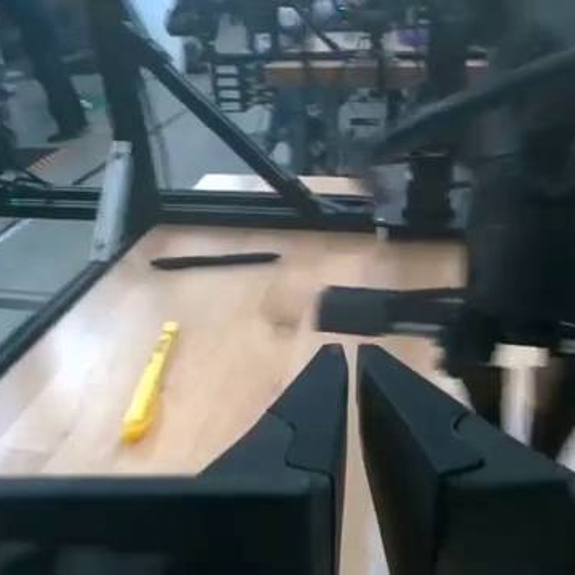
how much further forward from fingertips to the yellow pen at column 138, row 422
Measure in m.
Close to 0.212 metres.

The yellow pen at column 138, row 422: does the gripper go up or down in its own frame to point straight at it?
The gripper should go down.

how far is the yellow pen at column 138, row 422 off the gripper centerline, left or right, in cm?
Just about 13.3 centimetres to the left.

